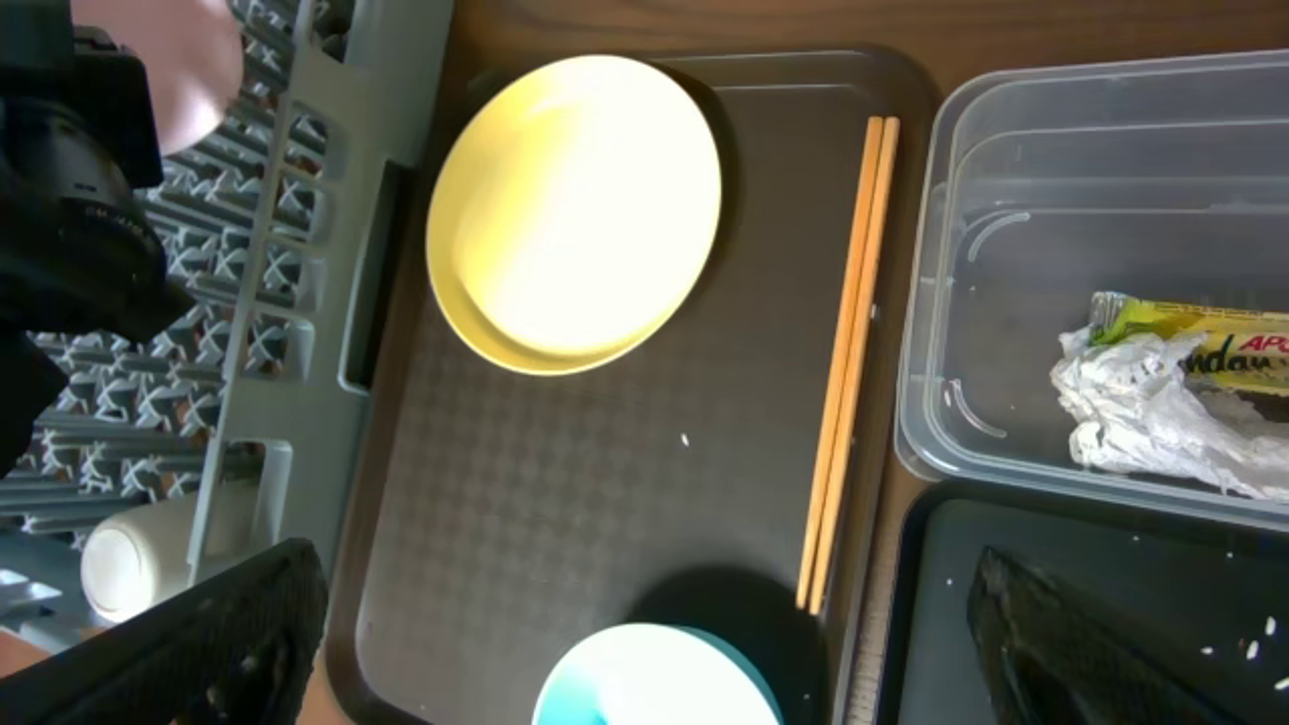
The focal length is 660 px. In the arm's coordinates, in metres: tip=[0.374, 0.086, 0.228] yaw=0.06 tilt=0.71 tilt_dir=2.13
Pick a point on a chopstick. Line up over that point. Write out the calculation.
Chopstick: pixel (879, 198)
Where the gripper would land: (830, 517)
Gap right in the picture ~ 0.030 m
Gap up in the picture ~ 0.150 m
Picture right, in the arm's axes = (cos(yaw), sin(yaw)) = (cos(0.06), sin(0.06)) = (0.998, 0.060)
Picture up, in the arm's axes = (-sin(yaw), cos(yaw)) = (-0.060, 0.998)
Move = gap right * picture right + gap up * picture up = 0.030 * (0.998, 0.060) + 0.150 * (-0.060, 0.998) = (0.021, 0.151) m
Goal = tip + move = (0.374, 0.086) + (0.021, 0.151) = (0.395, 0.237) m
Length of the move = sqrt(0.021**2 + 0.151**2) = 0.152 m
Lined up before the move (within 0.02 m)? 0.152 >= 0.02, so no
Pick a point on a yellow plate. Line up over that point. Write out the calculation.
Yellow plate: pixel (575, 208)
Where the gripper would land: (830, 517)
Gap right in the picture ~ -0.137 m
Gap up in the picture ~ 0.174 m
Picture right, in the arm's axes = (cos(yaw), sin(yaw)) = (cos(0.06), sin(0.06)) = (0.998, 0.060)
Picture up, in the arm's axes = (-sin(yaw), cos(yaw)) = (-0.060, 0.998)
Move = gap right * picture right + gap up * picture up = -0.137 * (0.998, 0.060) + 0.174 * (-0.060, 0.998) = (-0.147, 0.165) m
Goal = tip + move = (0.374, 0.086) + (-0.147, 0.165) = (0.227, 0.251) m
Length of the move = sqrt((-0.147)**2 + 0.165**2) = 0.221 m
Lined up before the move (within 0.02 m)? 0.221 >= 0.02, so no
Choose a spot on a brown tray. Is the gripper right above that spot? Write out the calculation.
Brown tray: pixel (575, 504)
Where the gripper would land: (830, 517)
Gap right in the picture ~ -0.136 m
Gap up in the picture ~ 0.003 m
Picture right, in the arm's axes = (cos(yaw), sin(yaw)) = (cos(0.06), sin(0.06)) = (0.998, 0.060)
Picture up, in the arm's axes = (-sin(yaw), cos(yaw)) = (-0.060, 0.998)
Move = gap right * picture right + gap up * picture up = -0.136 * (0.998, 0.060) + 0.003 * (-0.060, 0.998) = (-0.136, -0.005) m
Goal = tip + move = (0.374, 0.086) + (-0.136, -0.005) = (0.238, 0.081) m
Length of the move = sqrt((-0.136)**2 + (-0.005)**2) = 0.136 m
Lined up (within 0.02 m)? 0.136 >= 0.02, so no
